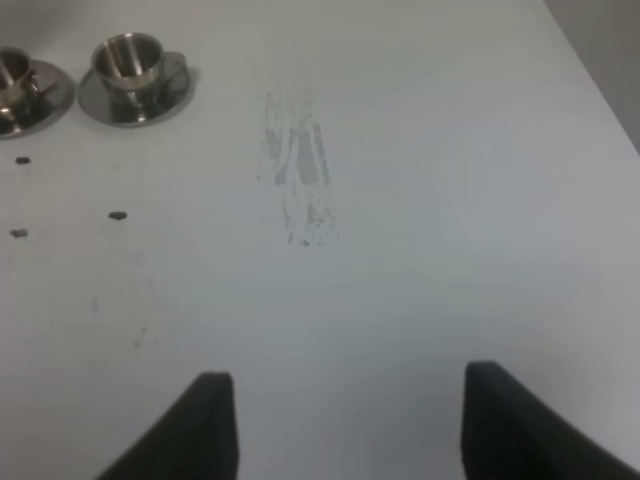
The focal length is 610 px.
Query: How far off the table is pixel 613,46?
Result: Its height is 1.8 centimetres.
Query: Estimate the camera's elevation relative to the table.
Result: The camera is at 34.5 centimetres.
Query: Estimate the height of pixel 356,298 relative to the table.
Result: Its height is 0.0 centimetres.
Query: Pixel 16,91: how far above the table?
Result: It's 2.9 centimetres up.
